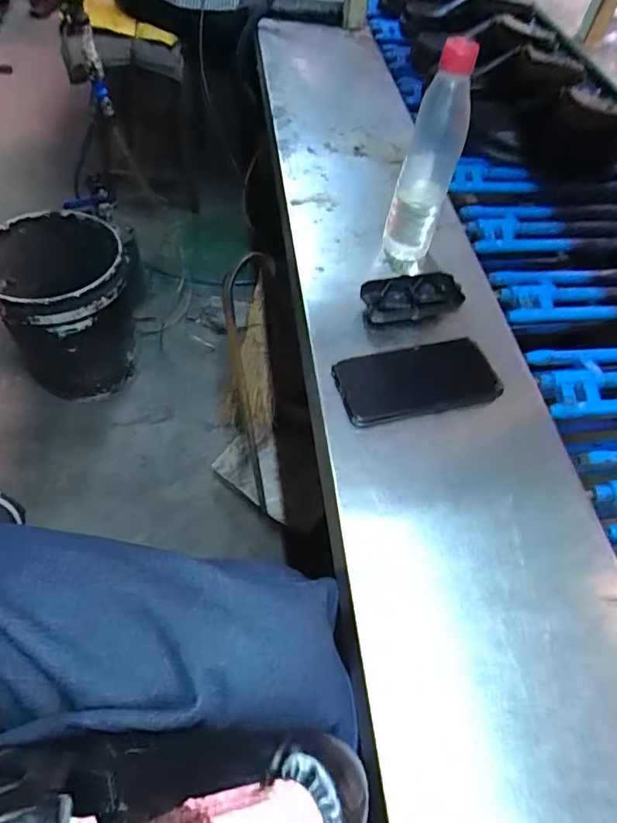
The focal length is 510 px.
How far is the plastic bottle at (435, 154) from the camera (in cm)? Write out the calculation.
Opposite edges: (468, 38), (396, 272)
Physical span parallel to the image plane ≈ 26.3 cm
Span in pixels = √((468 - 396)² + (272 - 38)²) = 245 px
Distance = focal length × physical span / span in pixels = 510 × 26.3 / 245 = 54.7 cm
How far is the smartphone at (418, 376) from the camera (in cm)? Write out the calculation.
Opposite edges: (340, 396), (491, 366)
Physical span parallel to the image plane ≈ 15.8 cm
Span in pixels = √((491 - 340)² + (396 - 366)²) = 154 px
Distance = focal length × physical span / span in pixels = 510 × 15.8 / 154 = 52.3 cm
